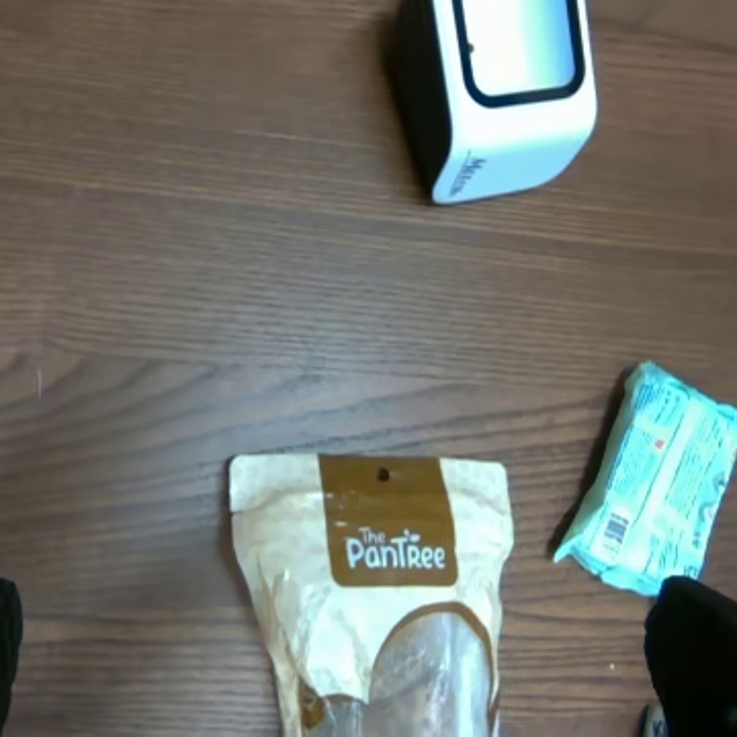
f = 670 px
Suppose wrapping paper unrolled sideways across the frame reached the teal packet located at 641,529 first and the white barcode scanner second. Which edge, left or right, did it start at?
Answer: Right.
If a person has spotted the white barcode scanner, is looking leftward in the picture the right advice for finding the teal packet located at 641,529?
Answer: No.
